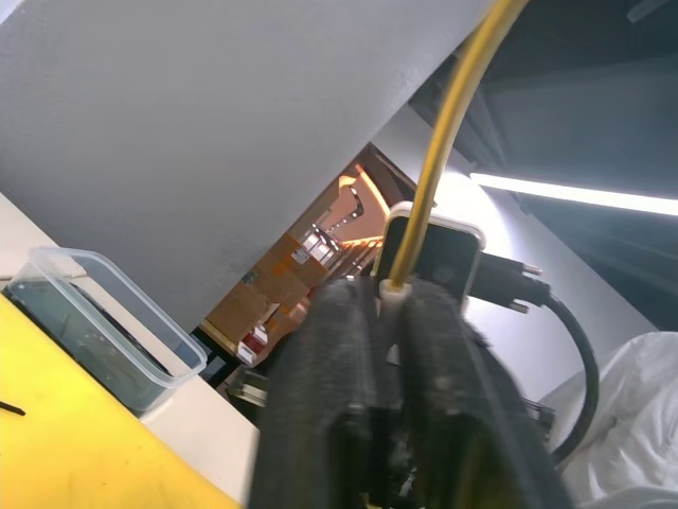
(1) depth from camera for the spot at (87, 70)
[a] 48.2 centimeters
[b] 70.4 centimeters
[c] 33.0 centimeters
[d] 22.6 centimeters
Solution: [b]
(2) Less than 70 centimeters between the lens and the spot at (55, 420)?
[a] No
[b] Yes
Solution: [b]
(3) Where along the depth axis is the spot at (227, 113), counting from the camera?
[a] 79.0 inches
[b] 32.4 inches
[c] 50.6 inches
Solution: [b]
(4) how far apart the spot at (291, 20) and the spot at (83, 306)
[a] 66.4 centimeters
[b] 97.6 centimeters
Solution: [a]
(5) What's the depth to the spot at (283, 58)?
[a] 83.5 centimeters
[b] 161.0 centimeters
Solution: [a]
